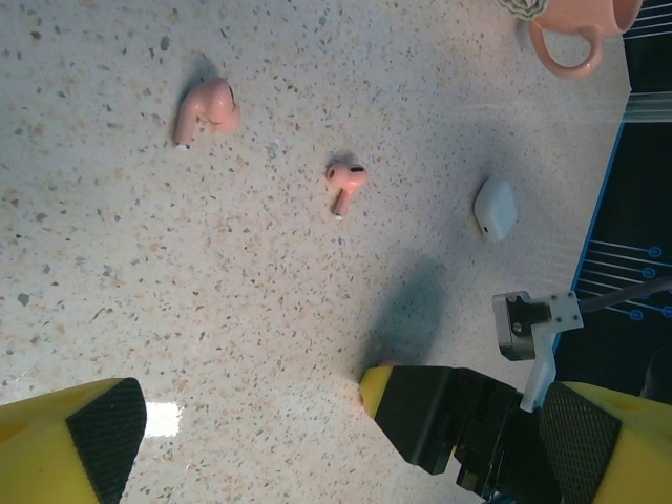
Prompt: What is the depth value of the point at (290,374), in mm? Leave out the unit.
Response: 240

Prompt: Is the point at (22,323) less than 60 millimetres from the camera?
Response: no

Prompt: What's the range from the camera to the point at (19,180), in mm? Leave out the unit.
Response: 131

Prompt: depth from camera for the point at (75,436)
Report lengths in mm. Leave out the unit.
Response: 73

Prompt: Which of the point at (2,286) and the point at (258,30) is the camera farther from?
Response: point at (258,30)

